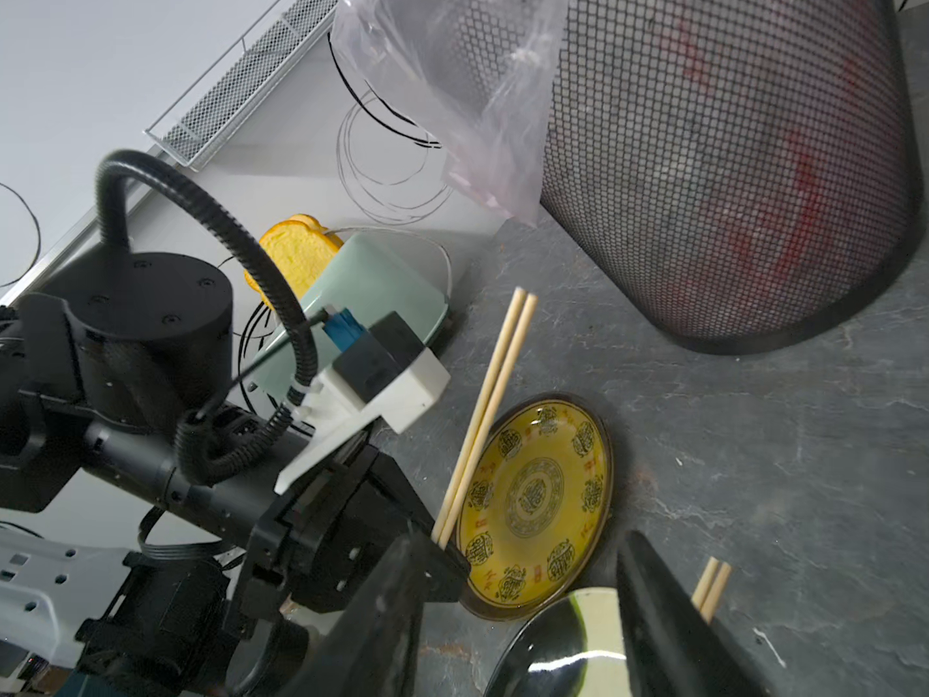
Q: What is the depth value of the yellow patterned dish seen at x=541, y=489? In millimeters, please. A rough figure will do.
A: 316
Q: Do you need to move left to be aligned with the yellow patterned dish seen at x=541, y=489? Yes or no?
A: no
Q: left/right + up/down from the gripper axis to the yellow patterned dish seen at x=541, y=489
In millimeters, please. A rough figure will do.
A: right: 15, down: 164
